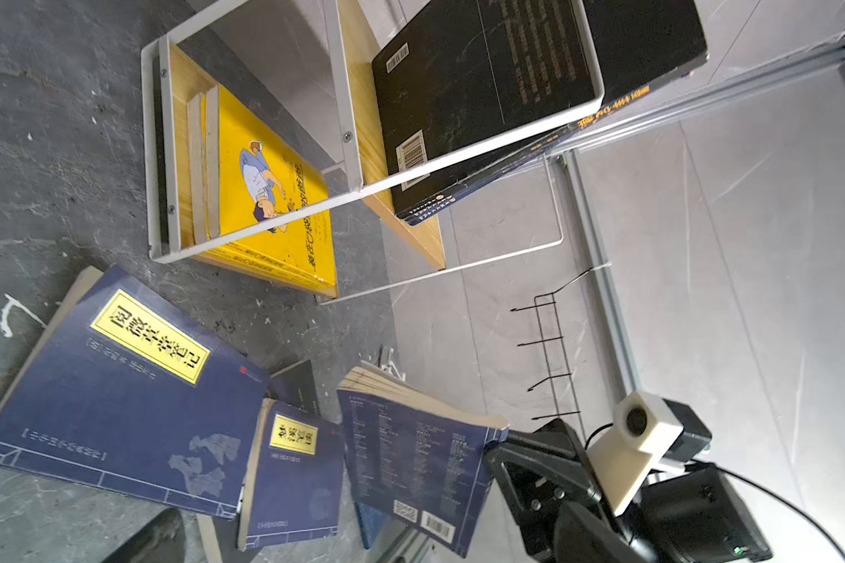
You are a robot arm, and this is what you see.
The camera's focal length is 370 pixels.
1. Looking from the camera, where would a wedge on the navy book at (129, 406) stop it from drifting sideways into the black book at (648, 35), right or left?
A) right
B) left
A) right
2. If the image were displayed upside down on a monitor, which of the black book at (648, 35) or the navy book at (129, 406) would a viewer see further up the screen?
A) the black book
B) the navy book
B) the navy book
3. From the camera's view, which of right or left makes the statement 'the black book at (648, 35) lies to the ___ of the navy book at (129, 406)' true?
A) right
B) left
A) right
